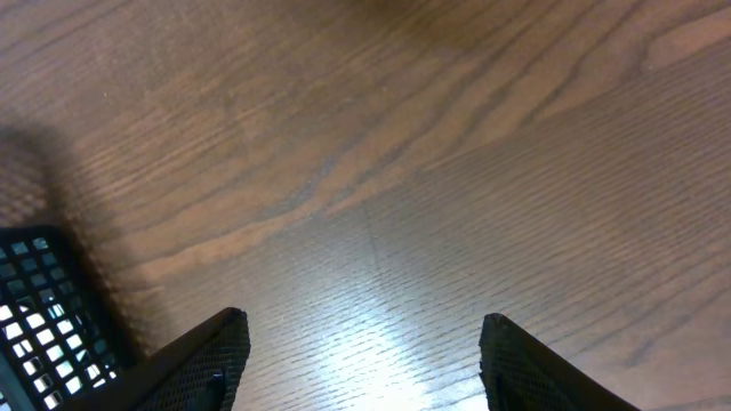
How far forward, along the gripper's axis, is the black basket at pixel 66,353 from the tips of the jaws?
10.7 cm.
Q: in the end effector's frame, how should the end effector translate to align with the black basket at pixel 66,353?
Left 19.6 cm and down 12.0 cm.
